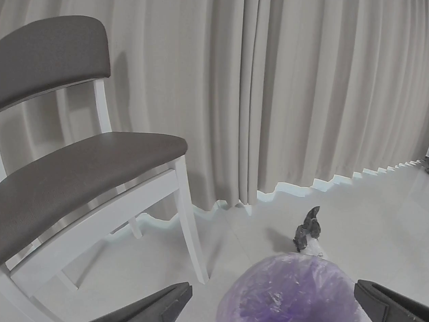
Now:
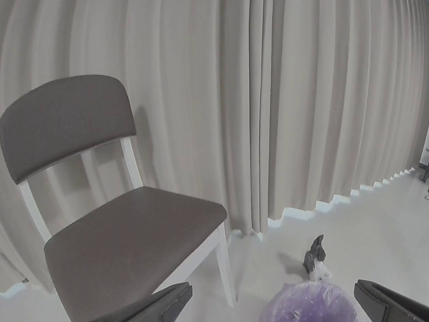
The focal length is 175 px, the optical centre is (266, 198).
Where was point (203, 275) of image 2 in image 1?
[172, 244]
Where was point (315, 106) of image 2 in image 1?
[317, 68]
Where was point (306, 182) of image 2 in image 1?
[304, 153]
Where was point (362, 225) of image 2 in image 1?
[364, 208]
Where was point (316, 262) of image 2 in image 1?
[309, 238]
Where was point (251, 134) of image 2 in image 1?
[242, 86]
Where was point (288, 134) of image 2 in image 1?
[286, 95]
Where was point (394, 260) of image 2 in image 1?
[399, 248]
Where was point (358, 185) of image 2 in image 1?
[361, 167]
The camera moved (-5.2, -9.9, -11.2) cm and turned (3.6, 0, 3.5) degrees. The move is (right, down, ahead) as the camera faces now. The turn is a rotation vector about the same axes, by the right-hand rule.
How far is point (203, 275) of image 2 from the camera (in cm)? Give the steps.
In image 1: (172, 244)
Lens distortion: too large to triangulate
Depth ~ 72.7 cm
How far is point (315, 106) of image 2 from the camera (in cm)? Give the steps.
In image 1: (317, 68)
Lens distortion: too large to triangulate
Depth ~ 86.1 cm
